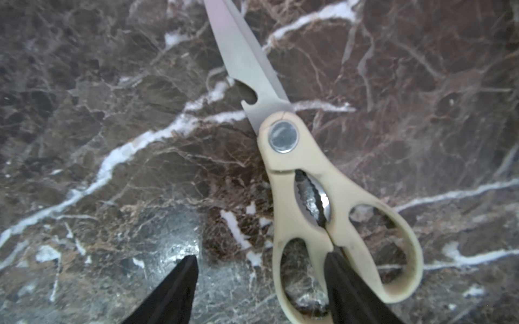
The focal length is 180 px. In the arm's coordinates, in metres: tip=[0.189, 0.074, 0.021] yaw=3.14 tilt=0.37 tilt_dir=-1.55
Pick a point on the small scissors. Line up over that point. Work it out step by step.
Small scissors: pixel (290, 151)
Going straight down, the gripper lands at: (258, 250)
Error right in the image ≈ 0.015 m
Error up in the image ≈ 0.056 m
Image right, in the arm's axes = (cos(yaw), sin(yaw)) = (cos(3.14), sin(3.14)) = (-1.000, 0.002)
Image up, in the arm's axes = (-sin(yaw), cos(yaw)) = (-0.002, -1.000)
Move = error right × image right + error up × image up = 0.015 × (-1.000, 0.002) + 0.056 × (-0.002, -1.000) = (-0.015, -0.056) m
Target = tip + move = (0.189, 0.074) + (-0.015, -0.056) = (0.174, 0.018) m
Length of the move = √((-0.015)² + (-0.056)²) = 0.058 m
Lined up already (within 0.02 m)? 0.058 ≥ 0.02, so no
